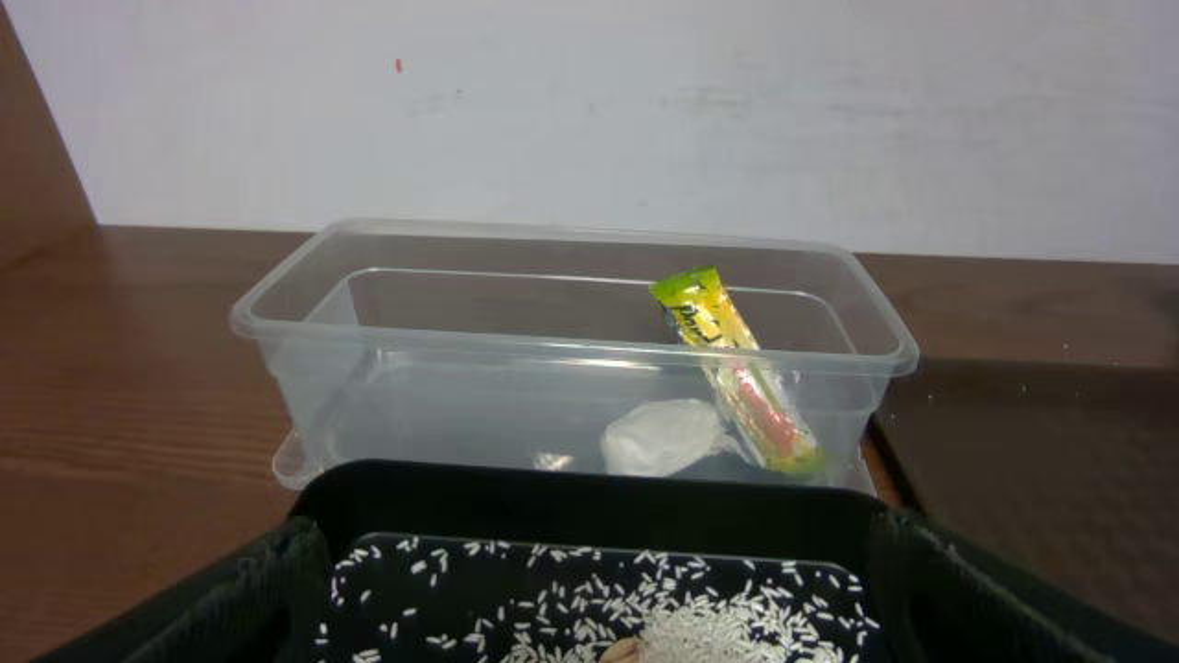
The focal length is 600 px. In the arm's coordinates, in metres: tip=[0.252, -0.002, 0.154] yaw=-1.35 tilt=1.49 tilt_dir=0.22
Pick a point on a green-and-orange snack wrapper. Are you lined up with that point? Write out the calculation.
Green-and-orange snack wrapper: pixel (689, 293)
Spot straight below the gripper: below the picture
Error right in the picture ≈ 0.058 m
Error up in the picture ≈ 0.240 m
Picture right, in the arm's axes = (cos(yaw), sin(yaw)) = (cos(-1.35), sin(-1.35)) = (0.219, -0.976)
Picture up, in the arm's axes = (-sin(yaw), cos(yaw)) = (0.976, 0.219)
Move = error right * picture right + error up * picture up = 0.058 * (0.219, -0.976) + 0.240 * (0.976, 0.219) = (0.247, -0.004) m
Goal = tip + move = (0.252, -0.002) + (0.247, -0.004) = (0.499, -0.006) m
Distance to move = sqrt(0.247^2 + (-0.004)^2) = 0.247 m
Lined up (within 0.02 m)? 0.247 >= 0.02, so no
